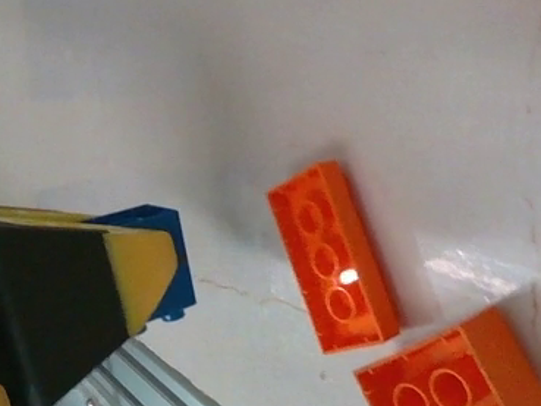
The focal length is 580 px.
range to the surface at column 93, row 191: 37.0 cm.
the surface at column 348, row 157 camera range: 20.2 cm.
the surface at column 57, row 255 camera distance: 17.0 cm.
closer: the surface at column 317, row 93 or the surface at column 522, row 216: The surface at column 522, row 216.
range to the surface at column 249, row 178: 24.5 cm.
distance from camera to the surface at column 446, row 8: 16.4 cm.
